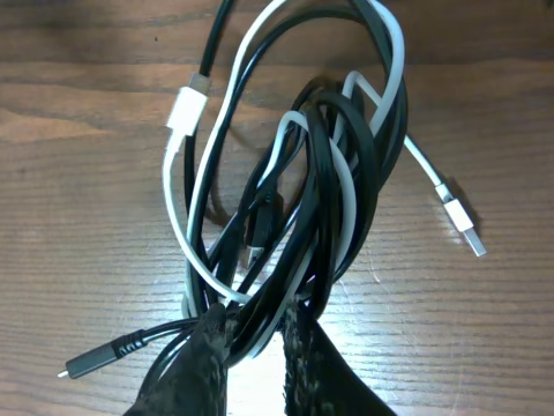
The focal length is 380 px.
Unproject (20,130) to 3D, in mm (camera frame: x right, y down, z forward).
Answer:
(-145, -44, 199)

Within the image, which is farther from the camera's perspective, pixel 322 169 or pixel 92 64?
pixel 92 64

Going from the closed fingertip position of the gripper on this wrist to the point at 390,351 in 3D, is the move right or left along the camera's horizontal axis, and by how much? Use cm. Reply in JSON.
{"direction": "right", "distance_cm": 6.4}

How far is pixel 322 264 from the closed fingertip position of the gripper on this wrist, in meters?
0.03

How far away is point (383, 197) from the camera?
18.2 cm

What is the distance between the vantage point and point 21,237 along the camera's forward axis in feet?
0.68

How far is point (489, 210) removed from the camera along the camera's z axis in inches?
6.99

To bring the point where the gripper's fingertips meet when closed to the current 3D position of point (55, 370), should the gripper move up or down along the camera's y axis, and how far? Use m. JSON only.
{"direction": "down", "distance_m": 0.064}

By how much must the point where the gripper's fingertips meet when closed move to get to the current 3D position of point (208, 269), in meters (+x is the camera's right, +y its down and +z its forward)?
(-0.024, -0.006, 0.075)

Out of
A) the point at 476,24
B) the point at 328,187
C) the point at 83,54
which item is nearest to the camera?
the point at 328,187

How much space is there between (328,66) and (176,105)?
74 millimetres

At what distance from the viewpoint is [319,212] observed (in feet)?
0.35

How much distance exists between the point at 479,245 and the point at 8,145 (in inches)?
9.94

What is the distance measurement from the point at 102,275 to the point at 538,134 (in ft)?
0.74

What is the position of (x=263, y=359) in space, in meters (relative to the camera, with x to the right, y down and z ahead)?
(-0.003, 0.028, 0.068)

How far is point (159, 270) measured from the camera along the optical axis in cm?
20.0

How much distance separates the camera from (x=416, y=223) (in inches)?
7.16

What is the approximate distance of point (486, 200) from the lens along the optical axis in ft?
0.58

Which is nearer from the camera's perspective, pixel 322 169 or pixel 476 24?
pixel 322 169

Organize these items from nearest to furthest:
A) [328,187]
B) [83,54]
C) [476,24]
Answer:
[328,187] → [476,24] → [83,54]

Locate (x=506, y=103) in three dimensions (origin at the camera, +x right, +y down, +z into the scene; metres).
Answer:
(0.100, -0.046, 0.171)

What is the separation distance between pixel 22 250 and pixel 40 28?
125mm

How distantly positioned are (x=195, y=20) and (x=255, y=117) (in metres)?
0.06

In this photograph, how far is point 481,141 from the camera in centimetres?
17.4

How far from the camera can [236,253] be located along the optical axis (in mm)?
177

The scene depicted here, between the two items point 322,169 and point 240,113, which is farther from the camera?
point 240,113

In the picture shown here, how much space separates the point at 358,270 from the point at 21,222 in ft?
0.63
